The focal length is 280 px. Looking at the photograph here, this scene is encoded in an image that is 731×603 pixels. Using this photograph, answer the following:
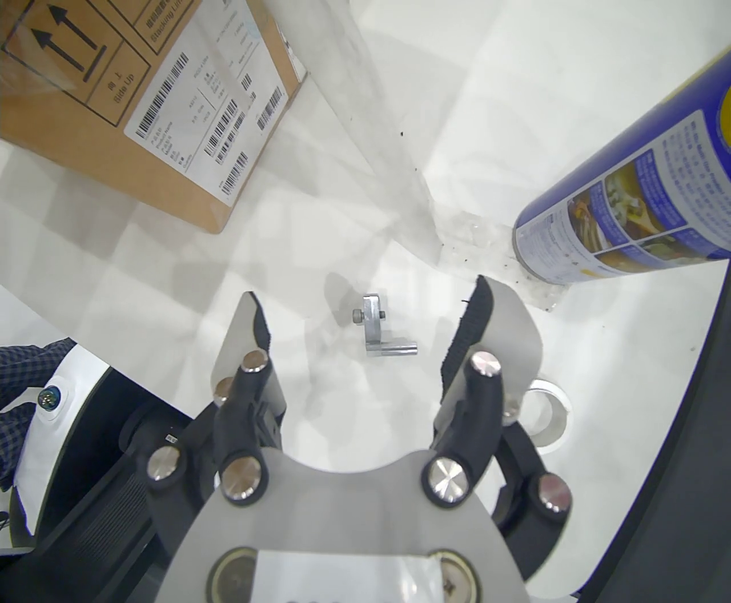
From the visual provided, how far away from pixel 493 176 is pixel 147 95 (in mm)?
212

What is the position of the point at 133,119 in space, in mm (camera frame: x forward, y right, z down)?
(118, -103, -79)

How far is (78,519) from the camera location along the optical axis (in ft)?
1.413

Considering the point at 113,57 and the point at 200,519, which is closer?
the point at 200,519

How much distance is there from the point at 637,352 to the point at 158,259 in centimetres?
37.1

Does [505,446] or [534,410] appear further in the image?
[534,410]

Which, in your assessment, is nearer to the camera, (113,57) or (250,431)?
(250,431)

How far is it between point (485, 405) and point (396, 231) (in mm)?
152

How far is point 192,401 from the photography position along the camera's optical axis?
210 millimetres

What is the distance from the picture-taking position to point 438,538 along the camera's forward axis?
0.047 metres

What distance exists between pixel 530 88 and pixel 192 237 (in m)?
0.293

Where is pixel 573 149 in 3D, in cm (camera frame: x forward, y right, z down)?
(18.9, 16.0, -10.4)

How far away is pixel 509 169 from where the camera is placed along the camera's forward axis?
19.4cm

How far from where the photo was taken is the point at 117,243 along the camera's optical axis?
8.99 inches

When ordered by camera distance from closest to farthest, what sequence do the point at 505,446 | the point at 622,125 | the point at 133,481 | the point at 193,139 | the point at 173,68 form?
the point at 505,446 < the point at 173,68 < the point at 193,139 < the point at 622,125 < the point at 133,481

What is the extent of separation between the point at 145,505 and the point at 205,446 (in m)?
0.670

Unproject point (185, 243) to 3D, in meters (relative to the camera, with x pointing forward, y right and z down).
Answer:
(0.221, -0.140, -0.038)

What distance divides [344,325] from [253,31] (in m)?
0.193

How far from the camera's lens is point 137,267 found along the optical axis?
0.224 m

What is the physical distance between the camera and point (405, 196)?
202 millimetres

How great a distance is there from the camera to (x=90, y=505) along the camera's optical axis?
0.454 metres

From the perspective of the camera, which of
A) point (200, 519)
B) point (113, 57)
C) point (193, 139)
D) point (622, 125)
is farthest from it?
point (622, 125)

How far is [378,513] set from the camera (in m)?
0.051
